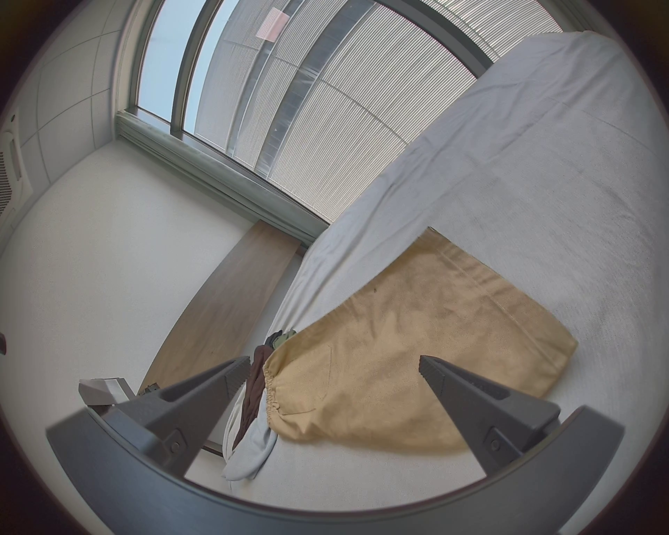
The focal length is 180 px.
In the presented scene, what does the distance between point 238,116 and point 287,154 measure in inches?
18.19

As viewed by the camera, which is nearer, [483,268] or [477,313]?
[477,313]

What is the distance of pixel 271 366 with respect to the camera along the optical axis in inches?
14.79

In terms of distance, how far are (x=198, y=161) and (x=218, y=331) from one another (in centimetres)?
119.6

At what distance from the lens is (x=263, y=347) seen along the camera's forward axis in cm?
57.7

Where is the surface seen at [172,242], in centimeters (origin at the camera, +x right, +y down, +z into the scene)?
(-107.4, -17.1, 95.1)

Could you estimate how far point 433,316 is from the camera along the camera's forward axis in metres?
0.176

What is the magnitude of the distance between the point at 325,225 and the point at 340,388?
3.942 feet

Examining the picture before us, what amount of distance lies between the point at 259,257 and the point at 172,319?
0.671 metres

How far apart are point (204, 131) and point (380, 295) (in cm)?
173.7

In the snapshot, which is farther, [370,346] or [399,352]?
[370,346]

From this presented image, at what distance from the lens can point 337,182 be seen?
3.628ft

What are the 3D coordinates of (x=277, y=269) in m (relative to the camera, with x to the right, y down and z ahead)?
(-0.389, 0.008, 1.218)

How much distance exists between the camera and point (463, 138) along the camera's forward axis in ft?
1.034

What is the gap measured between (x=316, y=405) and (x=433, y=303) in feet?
0.704

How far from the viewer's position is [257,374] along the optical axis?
0.506 m

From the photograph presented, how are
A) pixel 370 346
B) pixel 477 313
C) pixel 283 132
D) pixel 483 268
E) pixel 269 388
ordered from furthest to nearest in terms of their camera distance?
1. pixel 283 132
2. pixel 269 388
3. pixel 370 346
4. pixel 483 268
5. pixel 477 313

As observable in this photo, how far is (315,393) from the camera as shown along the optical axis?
251mm

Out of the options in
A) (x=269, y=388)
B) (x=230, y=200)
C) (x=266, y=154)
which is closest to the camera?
(x=269, y=388)

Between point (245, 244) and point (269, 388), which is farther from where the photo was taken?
point (245, 244)

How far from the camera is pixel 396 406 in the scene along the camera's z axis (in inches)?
5.12

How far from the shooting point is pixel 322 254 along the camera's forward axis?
2.984 feet

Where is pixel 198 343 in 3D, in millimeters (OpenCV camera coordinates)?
(-711, 394, 765)
